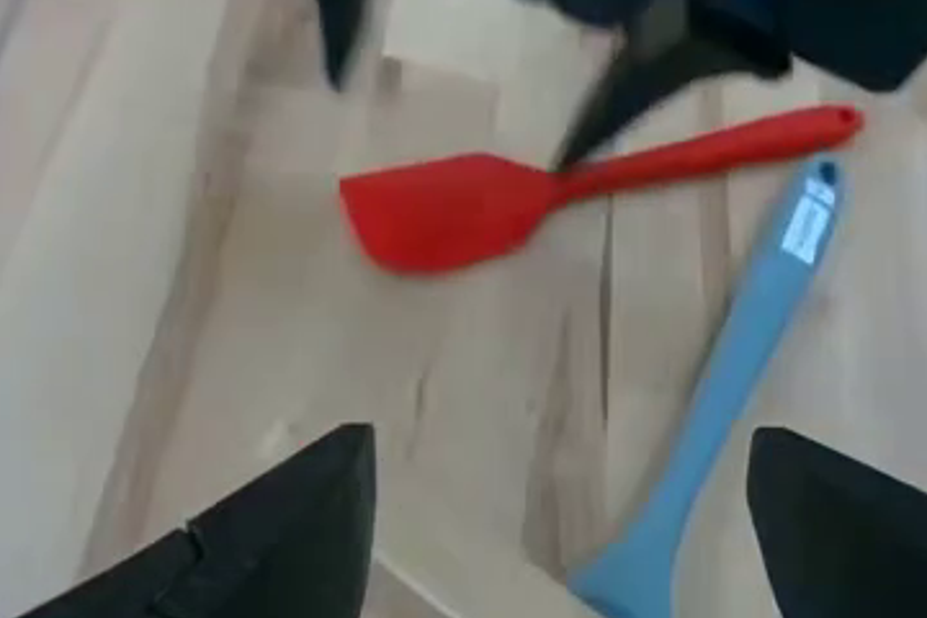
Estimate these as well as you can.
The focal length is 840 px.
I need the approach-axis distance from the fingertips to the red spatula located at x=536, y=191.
7.0 inches from the fingertips.
